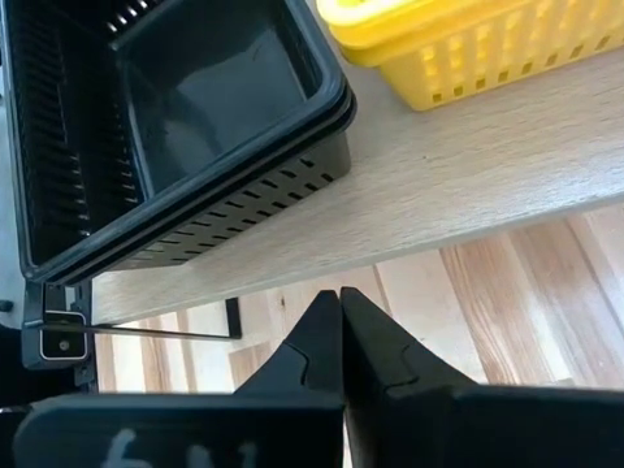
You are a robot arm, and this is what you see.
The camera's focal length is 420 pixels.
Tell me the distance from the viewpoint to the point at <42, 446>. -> 0.033 metres
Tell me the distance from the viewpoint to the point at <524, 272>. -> 0.272 metres
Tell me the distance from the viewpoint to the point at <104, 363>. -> 0.379 metres
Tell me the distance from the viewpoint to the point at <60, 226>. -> 0.146 metres
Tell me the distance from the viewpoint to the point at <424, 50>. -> 0.120 metres
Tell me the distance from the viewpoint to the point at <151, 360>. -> 0.358 metres
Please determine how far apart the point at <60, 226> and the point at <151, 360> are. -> 0.246 metres
